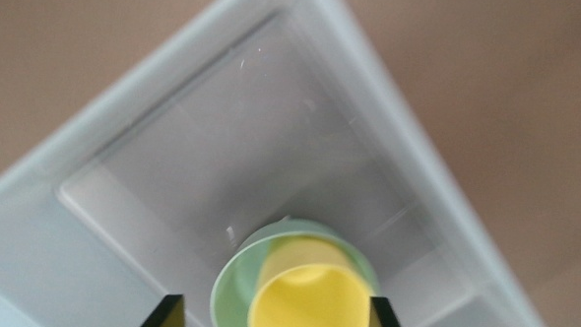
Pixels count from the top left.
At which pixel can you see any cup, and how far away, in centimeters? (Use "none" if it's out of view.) (308, 318), 26.1 cm
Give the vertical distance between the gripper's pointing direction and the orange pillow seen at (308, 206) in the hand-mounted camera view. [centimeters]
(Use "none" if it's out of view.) none
